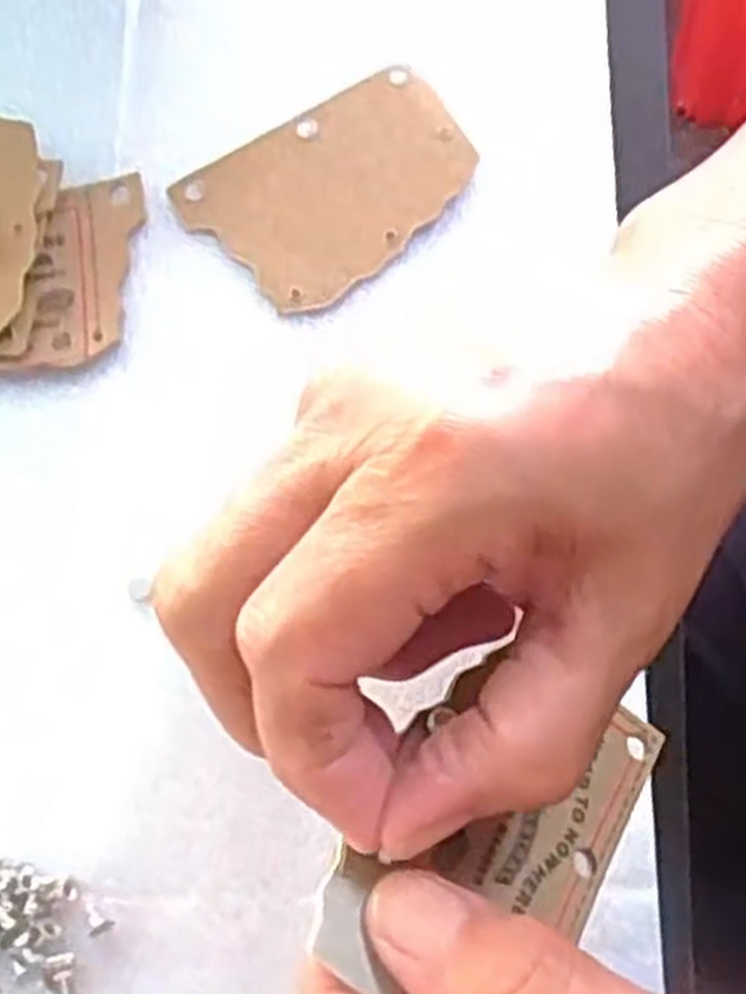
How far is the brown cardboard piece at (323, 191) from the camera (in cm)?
29.3
